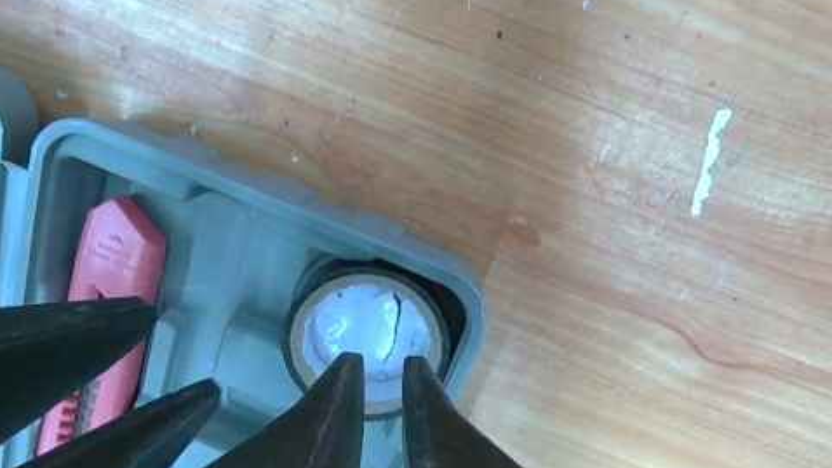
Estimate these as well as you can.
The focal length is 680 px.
Looking across the image horizontally, which side of the gripper fingers is the pink cutter near (120,258) on?
[1] right
[2] left
Answer: [2]
From the camera's perspective, does the hand sit right or left of the case near (16,188)?
[1] right
[2] left
Answer: [1]
